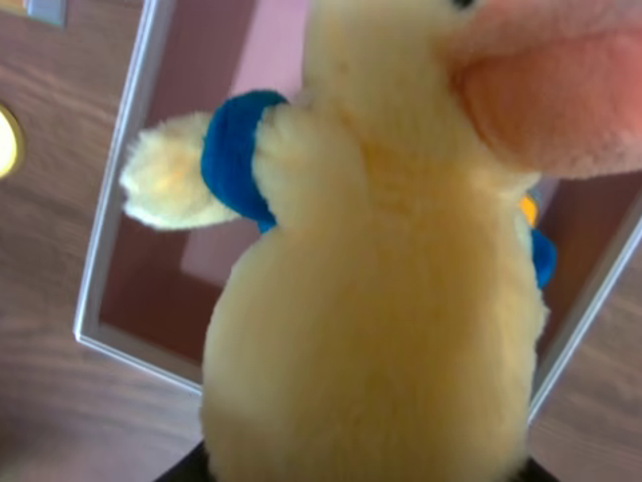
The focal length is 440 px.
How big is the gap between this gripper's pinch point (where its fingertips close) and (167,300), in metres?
0.171

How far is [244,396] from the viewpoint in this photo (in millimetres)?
67

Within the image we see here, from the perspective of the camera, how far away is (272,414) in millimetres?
65

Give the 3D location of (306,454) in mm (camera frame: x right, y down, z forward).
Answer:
(-2, 31, 63)

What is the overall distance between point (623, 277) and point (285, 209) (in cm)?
24.4

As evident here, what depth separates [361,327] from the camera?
65mm

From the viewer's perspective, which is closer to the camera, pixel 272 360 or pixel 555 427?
pixel 272 360

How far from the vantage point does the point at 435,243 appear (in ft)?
0.220

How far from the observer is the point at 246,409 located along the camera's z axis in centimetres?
6.6

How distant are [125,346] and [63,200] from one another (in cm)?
13.7

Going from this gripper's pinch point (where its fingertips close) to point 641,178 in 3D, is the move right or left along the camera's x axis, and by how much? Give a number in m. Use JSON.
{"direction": "right", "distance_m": 0.112}

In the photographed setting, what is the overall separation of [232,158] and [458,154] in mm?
39

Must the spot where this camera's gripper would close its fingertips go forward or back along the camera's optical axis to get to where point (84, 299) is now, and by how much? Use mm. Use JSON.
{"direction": "forward", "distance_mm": 97}

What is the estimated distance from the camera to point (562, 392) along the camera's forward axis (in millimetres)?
259

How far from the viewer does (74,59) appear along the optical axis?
260mm

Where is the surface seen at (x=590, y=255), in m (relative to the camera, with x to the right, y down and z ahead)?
(0.109, 0.006, 0.167)

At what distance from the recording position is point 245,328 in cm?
6.9

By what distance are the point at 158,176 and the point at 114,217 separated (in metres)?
0.114

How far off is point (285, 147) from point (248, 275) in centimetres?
2.2

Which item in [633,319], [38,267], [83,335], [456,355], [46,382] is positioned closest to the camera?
[456,355]

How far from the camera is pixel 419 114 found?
0.221 feet

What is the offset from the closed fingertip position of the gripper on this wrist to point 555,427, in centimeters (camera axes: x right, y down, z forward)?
(14.3, 8.6, 17.1)

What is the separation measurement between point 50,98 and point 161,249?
0.390 ft

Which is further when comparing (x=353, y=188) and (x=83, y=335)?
(x=83, y=335)

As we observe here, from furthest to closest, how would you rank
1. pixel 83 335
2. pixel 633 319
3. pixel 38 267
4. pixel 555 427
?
1. pixel 38 267
2. pixel 555 427
3. pixel 633 319
4. pixel 83 335

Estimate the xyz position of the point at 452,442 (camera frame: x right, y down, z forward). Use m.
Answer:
(0.019, 0.028, 0.060)

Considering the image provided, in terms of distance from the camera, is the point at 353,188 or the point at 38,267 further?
the point at 38,267
